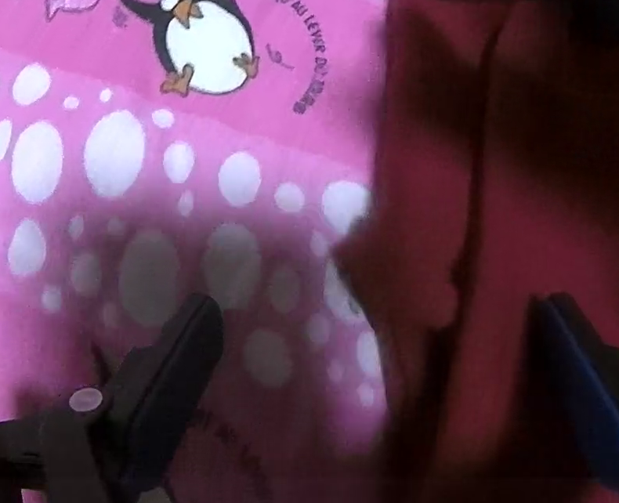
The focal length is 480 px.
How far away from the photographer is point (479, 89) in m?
0.139

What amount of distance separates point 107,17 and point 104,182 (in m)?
0.057

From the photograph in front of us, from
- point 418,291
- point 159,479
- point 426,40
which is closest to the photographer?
point 159,479

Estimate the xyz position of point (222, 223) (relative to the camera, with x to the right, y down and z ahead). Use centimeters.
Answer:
(-2.4, -0.7, 13.3)

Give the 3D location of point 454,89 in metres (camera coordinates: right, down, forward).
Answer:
(0.045, -0.050, 0.139)

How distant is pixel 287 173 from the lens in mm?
141

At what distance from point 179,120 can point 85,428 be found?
0.306ft

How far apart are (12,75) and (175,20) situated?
0.058 metres

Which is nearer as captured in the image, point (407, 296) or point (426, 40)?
point (407, 296)

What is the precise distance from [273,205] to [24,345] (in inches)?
3.22

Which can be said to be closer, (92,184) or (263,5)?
(92,184)

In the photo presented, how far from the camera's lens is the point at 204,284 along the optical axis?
0.128 meters

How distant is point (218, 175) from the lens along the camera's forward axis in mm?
136

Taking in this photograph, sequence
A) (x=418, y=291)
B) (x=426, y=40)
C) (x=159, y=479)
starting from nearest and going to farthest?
(x=159, y=479) → (x=418, y=291) → (x=426, y=40)

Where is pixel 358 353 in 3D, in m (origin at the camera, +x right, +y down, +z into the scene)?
(0.013, 0.028, 0.131)

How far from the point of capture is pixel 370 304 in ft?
0.430

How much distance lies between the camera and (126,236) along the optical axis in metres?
0.126

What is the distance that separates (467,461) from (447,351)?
2.9 cm

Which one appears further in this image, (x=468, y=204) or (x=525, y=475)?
(x=468, y=204)

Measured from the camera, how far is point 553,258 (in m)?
0.121

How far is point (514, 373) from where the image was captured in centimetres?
10.9

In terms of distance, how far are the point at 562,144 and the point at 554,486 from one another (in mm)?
99

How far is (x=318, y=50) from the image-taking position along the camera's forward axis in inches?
6.07
